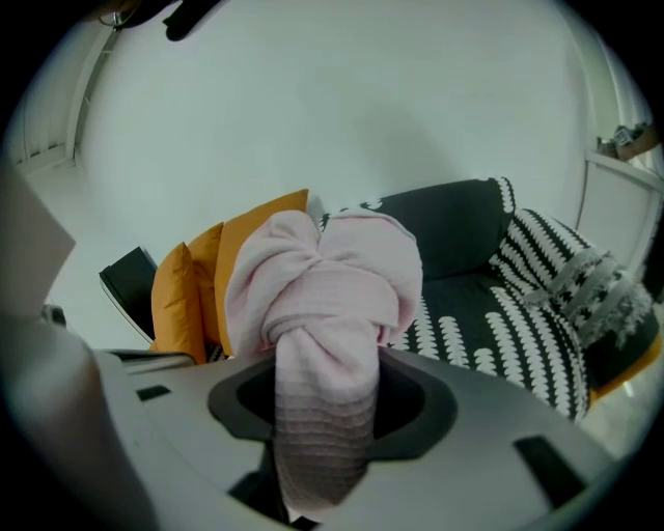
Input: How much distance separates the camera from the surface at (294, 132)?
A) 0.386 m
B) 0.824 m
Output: A
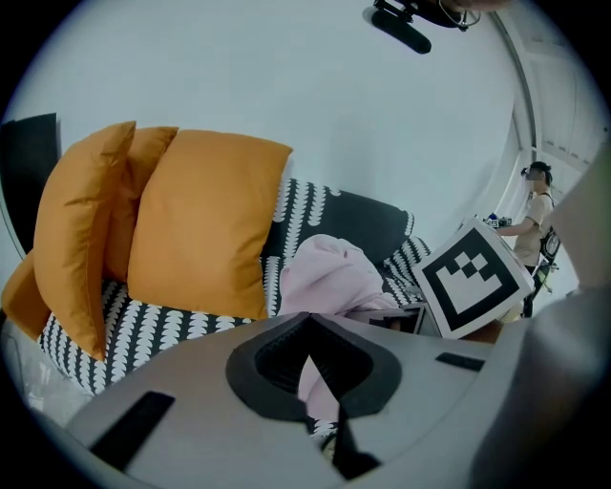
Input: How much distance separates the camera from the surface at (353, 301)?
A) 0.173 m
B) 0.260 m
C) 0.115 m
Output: A
